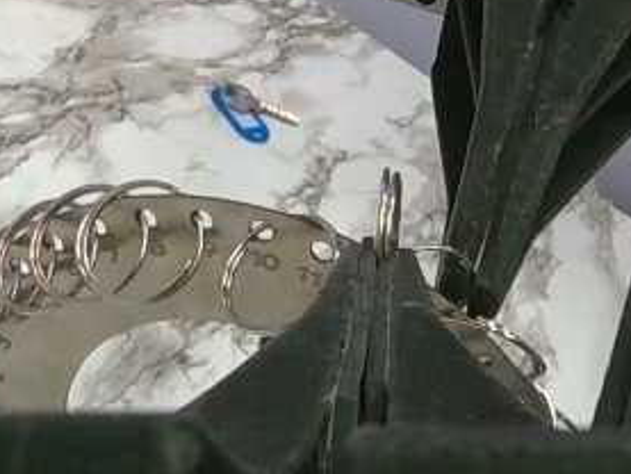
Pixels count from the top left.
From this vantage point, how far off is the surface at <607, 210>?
Somewhere near 0.654 m.
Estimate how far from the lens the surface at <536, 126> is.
Approximately 0.159 m.
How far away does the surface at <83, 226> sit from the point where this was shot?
0.165 m or so.
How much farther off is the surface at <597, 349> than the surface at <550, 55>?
It's 0.373 m farther away.
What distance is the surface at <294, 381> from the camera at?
Approximately 0.092 m.
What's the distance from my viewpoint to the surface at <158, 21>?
I'd say 0.577 m.
